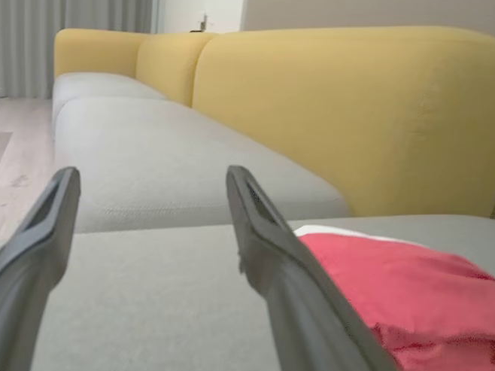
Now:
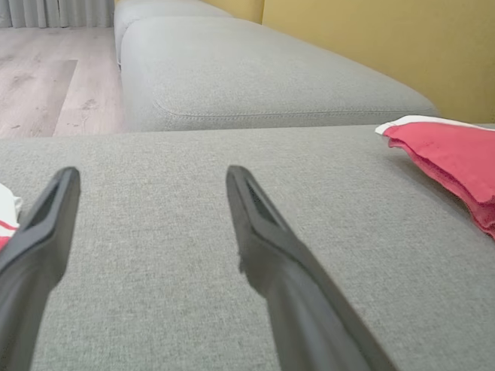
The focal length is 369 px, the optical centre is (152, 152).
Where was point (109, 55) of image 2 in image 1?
[46, 128]
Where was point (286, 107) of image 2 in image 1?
[206, 200]
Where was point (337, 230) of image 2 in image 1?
[236, 364]
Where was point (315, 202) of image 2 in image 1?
[218, 328]
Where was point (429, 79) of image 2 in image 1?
[336, 168]
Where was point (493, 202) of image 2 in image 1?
[379, 326]
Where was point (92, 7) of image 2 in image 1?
[32, 80]
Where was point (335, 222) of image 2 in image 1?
[236, 353]
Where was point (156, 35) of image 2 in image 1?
[88, 118]
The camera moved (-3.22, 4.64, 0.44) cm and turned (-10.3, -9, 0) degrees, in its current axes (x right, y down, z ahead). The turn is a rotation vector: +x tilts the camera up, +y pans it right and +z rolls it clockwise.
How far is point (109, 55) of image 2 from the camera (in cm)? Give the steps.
In image 1: (46, 128)
Lens distortion: small
Without the rotation = (46, 128) rotated by (10.3, 9, 0) degrees = (105, 62)
Disparity in y = 62 − 55 = 7 px, too small to triangulate
Depth by eye ≈ 241.4 cm
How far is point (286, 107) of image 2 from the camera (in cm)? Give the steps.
In image 1: (206, 200)
Lens distortion: small
Without the rotation = (206, 200) rotated by (10.3, 9, 0) degrees = (267, 134)
Disparity in y = 134 − 107 = 27 px
Pixels from centre = 134 − 152 = -18 px
Depth = (focal length × move down − pixels from centre × move ahead) / disparity = (369 × 4.64 − (-18) × 0.44) / 27 = (1712.16 − (-7.92)) / 27 = 1720.08 / 27 = 63.7 cm
